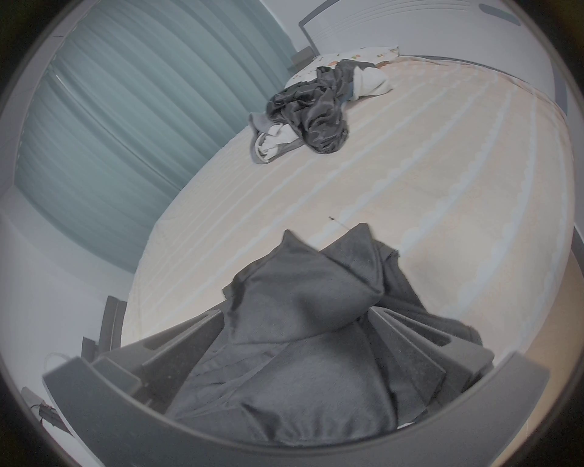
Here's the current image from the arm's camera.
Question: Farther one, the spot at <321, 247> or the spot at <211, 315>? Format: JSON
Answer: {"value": "spot at <321, 247>"}

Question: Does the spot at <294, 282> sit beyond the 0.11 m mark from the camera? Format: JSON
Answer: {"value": true}

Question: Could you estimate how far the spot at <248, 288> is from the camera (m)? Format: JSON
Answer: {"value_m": 0.212}

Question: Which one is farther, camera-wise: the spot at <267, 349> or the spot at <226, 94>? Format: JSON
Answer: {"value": "spot at <226, 94>"}

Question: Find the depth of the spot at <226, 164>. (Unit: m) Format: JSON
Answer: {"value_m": 0.652}

